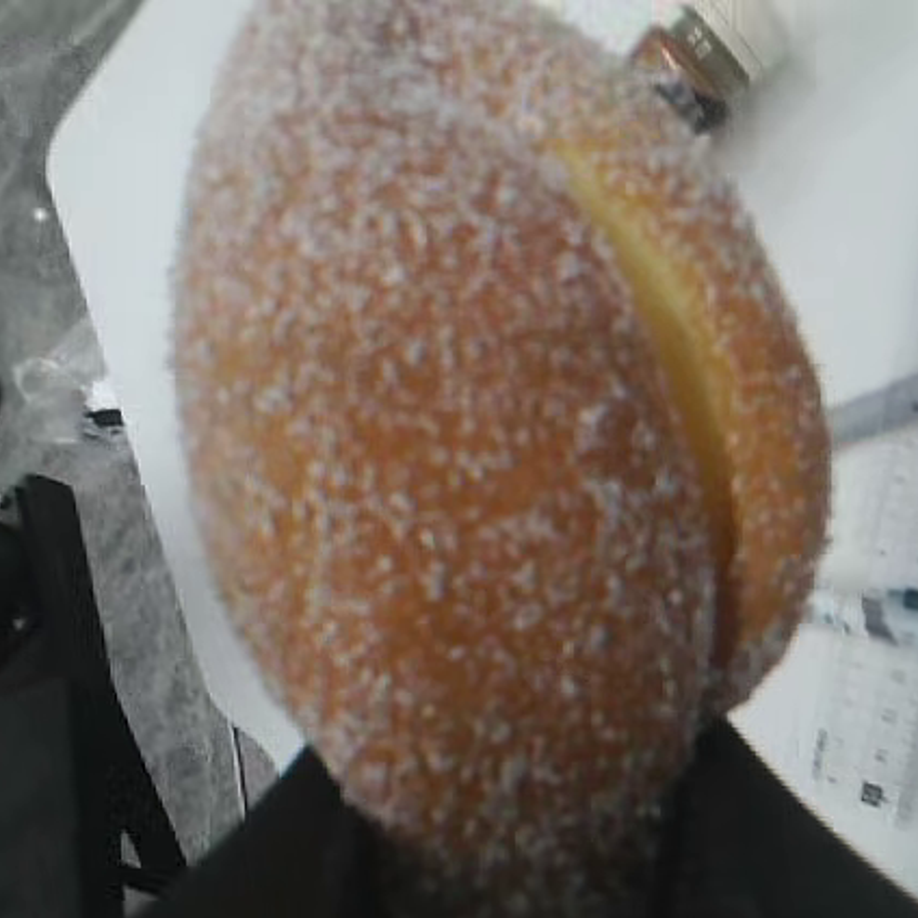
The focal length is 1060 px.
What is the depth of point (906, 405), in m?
0.29
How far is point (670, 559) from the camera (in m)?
0.08
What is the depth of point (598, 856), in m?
0.09
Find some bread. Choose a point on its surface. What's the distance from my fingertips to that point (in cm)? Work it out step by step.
Where the fingertips would meet: pixel (516, 701), depth ≈ 12.1 cm
Bread: pixel (509, 444), depth ≈ 7.4 cm
Ahead = object depth − fingertip depth = 7.4 − 12.1 = -4.7 cm
Right of the fingertips ≈ 0.0 cm
Down from the fingertips ≈ -2.8 cm
Total distance = √(ahead² + right² + down²) = √((-4.7)² + 0.0² + (-2.8)²) = 5.5 cm
